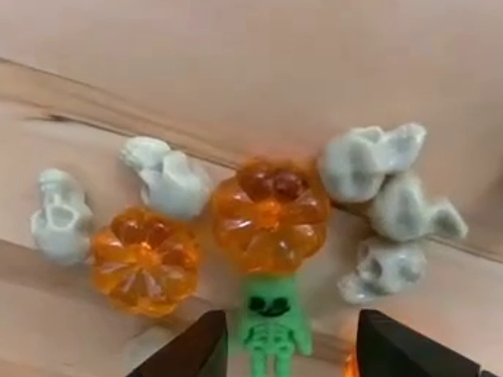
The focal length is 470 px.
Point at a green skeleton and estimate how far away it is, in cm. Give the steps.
Position in the image: (272, 320)
Edges: (239, 329), (309, 329)
Apparent size = 309 - 239 = 70 px
True size ≈ 1.6 cm
Depth = focal length · true size / apparent size = 470 · 1.6 / 70 = 10.7 cm
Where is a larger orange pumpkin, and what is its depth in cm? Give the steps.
Position in the image: (269, 203)
Edges: (213, 213), (327, 220)
Apparent size = √((327 - 213)² + (220 - 213)²) = 114 px
True size ≈ 2.2 cm
Depth = focal length · true size / apparent size = 470 · 2.2 / 114 = 9.1 cm
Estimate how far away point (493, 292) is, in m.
0.11
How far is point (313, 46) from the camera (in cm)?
8.1
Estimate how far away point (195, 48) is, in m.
0.08
